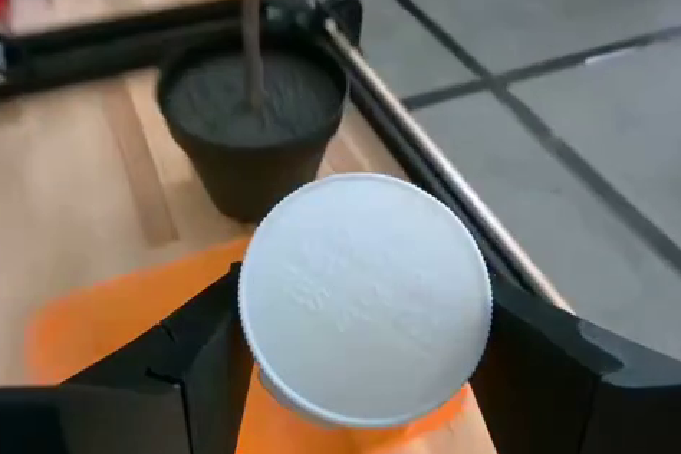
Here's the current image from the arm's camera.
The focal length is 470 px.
Find the true width of the round white cap near 364,298. Answer in a sentence. The real-world width of the round white cap near 364,298 is close to 0.046 metres.
How far is it from the black plant pot near 255,115 over to the round white cap near 364,298? Answer in a sentence. The round white cap near 364,298 lies at a distance from the black plant pot near 255,115 of about 0.213 metres.
Which would the camera see as farther away: the black plant pot near 255,115 or the round white cap near 364,298? Answer in a sentence. Of the black plant pot near 255,115 and the round white cap near 364,298, the more distant from the viewpoint is the black plant pot.
